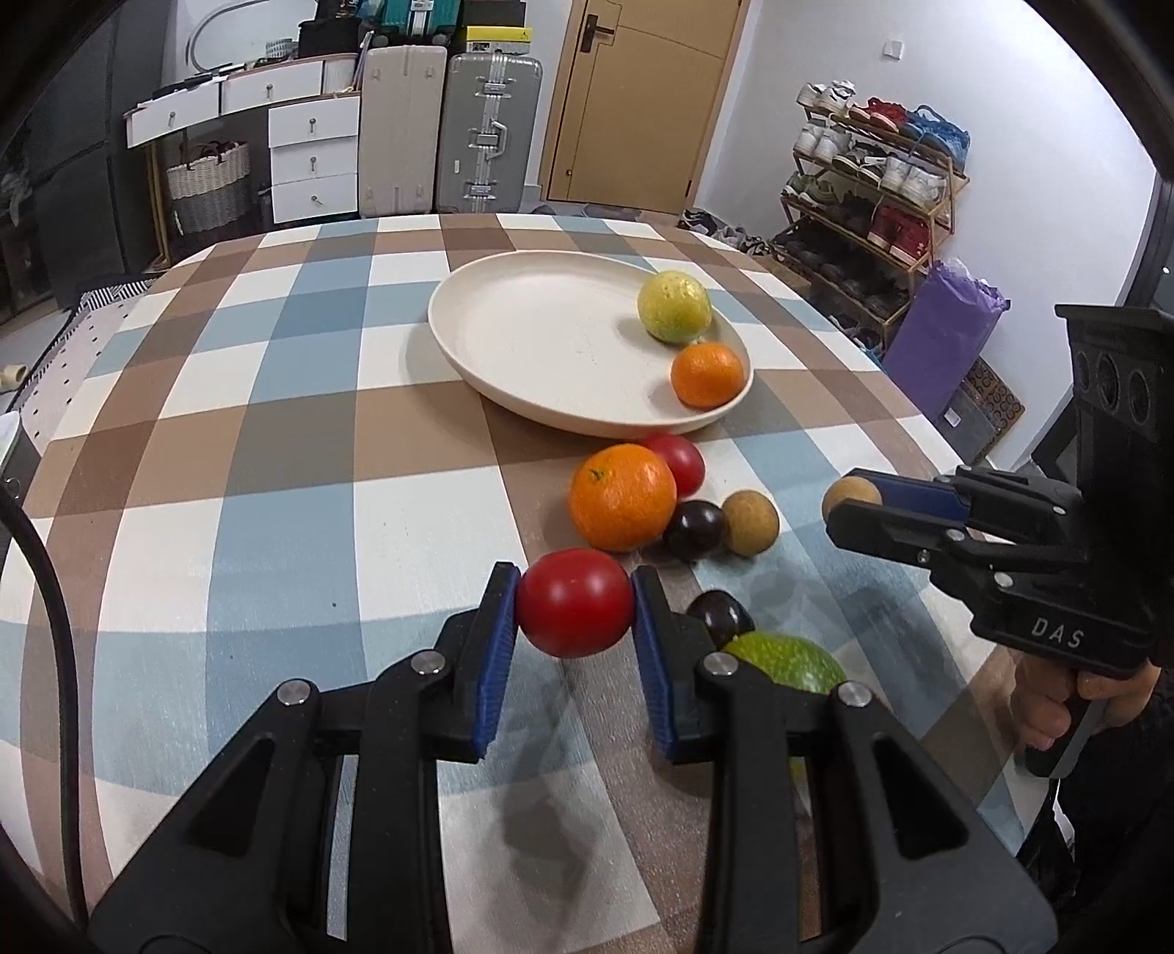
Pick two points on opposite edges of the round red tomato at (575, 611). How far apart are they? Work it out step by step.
Actual span ≈ 2.9 cm
Edges: (566, 548), (582, 657)
Apparent span = √((582 − 566)² + (657 − 548)²) = 110 px
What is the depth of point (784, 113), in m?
1.755
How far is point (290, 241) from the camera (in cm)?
35.9
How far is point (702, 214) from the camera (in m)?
2.389
